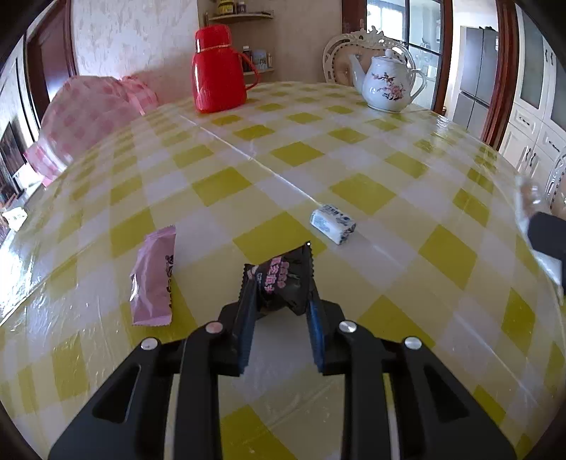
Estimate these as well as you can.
* **the surface at (279, 85) distance from viewpoint:** 657 mm
* **range the surface at (111, 175) to the surface at (283, 264):** 369 mm
* **the surface at (422, 126) distance to camera:** 383 mm
